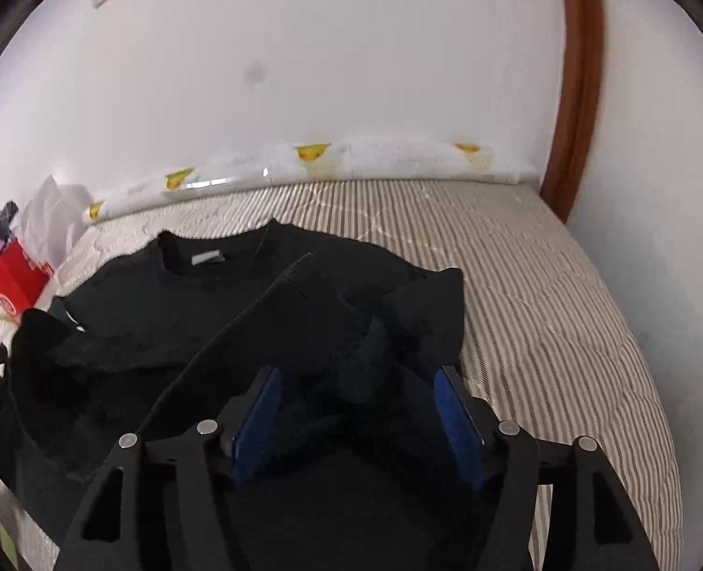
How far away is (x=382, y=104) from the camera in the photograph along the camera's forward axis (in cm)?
38.1

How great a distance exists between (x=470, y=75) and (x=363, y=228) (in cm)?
31.3

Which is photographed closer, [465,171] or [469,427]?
[469,427]

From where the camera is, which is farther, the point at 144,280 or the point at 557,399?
the point at 144,280

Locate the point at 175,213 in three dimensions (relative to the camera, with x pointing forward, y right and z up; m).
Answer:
(0.423, -0.302, 0.125)

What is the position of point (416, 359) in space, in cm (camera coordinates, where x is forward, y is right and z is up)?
(18.9, 4.4, -5.0)

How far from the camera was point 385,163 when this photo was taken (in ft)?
1.358

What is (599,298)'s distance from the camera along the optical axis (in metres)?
0.238

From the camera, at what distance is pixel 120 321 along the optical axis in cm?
24.8

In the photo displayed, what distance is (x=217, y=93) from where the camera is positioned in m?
0.351

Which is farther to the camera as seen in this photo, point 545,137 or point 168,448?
point 545,137

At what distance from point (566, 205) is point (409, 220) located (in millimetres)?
348

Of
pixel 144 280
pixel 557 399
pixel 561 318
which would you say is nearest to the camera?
pixel 557 399

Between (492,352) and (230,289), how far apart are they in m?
0.242

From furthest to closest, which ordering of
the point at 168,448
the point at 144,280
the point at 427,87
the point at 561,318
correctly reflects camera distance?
1. the point at 427,87
2. the point at 144,280
3. the point at 561,318
4. the point at 168,448

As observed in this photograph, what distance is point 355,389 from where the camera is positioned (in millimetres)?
177

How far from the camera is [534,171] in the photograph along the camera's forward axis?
0.420 meters

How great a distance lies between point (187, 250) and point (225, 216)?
99 mm

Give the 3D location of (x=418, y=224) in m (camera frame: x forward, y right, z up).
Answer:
(0.342, 0.081, 0.075)

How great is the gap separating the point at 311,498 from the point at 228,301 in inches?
7.18

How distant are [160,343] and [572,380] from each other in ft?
1.200

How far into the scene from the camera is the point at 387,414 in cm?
17.1

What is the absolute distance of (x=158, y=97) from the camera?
334mm
